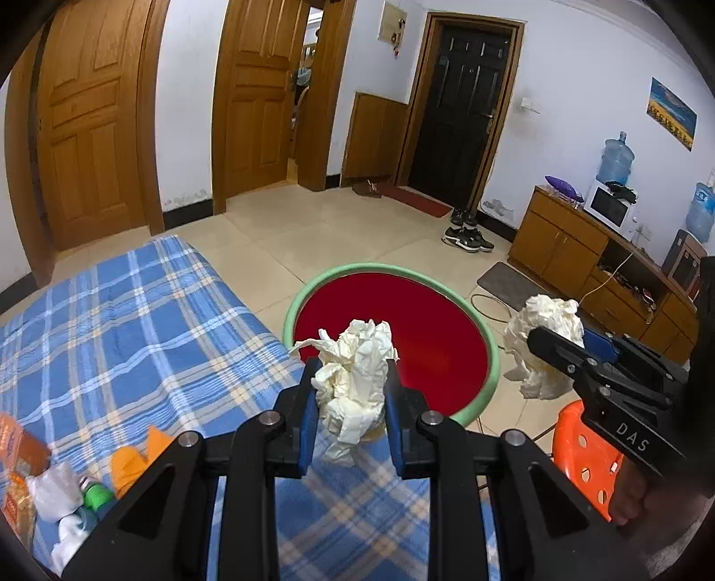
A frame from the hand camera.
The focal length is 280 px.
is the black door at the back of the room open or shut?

the black door is shut.

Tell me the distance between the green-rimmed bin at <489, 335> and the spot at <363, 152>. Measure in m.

roughly 2.362m

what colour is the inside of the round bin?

dark red

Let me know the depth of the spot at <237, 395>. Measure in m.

roughly 0.190m

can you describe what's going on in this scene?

a gripper is holding a crumpled piece of paper or tissue above a round bin, next to a surface covered with a checked cloth. a second gripper on the right also has a crumpled wad. behind them is a tiled room with several doors, some shoes on the floor and a wooden cabinet with a microwave and water bottles.

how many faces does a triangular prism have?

five faces

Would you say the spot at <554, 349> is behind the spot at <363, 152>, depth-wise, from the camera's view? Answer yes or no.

no

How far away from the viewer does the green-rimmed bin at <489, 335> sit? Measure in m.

roughly 0.296m

